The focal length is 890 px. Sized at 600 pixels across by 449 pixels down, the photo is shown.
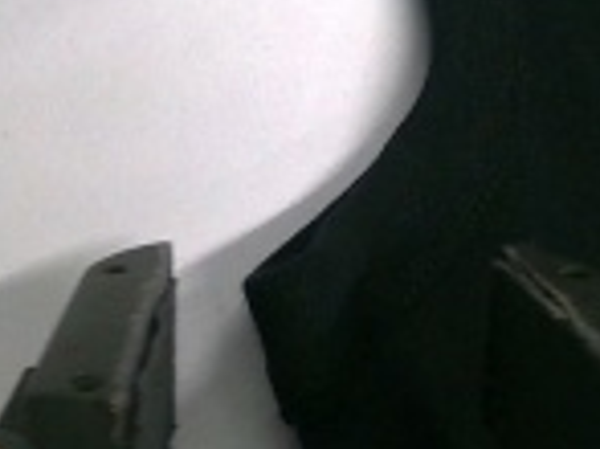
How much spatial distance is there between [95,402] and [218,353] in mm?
48

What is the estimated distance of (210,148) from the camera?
0.128m

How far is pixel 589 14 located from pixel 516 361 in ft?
0.286

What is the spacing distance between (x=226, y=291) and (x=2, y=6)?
0.052 m

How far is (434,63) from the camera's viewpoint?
0.143 metres

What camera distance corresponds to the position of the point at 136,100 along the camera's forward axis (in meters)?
0.127

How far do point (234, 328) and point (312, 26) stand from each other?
0.052 m

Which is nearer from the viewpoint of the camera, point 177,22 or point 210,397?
point 210,397

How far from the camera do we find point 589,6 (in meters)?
0.159

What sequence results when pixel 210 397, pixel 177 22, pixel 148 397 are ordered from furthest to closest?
pixel 177 22 > pixel 210 397 > pixel 148 397

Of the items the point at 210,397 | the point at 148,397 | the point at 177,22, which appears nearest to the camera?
the point at 148,397

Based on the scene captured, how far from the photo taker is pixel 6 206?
115 mm

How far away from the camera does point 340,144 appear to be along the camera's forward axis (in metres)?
0.135

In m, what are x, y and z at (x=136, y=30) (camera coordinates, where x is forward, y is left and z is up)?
(0.132, 0.024, 0.029)

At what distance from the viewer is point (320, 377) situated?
0.117m

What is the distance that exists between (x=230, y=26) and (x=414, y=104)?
31 millimetres

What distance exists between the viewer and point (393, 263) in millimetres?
126

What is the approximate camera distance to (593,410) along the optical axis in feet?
0.251

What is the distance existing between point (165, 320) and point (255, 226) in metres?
0.037

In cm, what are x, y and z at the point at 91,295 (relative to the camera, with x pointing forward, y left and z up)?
(8.8, 2.1, -0.7)

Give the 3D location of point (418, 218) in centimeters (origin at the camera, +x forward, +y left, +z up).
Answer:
(13.0, -1.7, 0.1)

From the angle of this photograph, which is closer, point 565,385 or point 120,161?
point 565,385

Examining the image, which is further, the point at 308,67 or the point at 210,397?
the point at 308,67
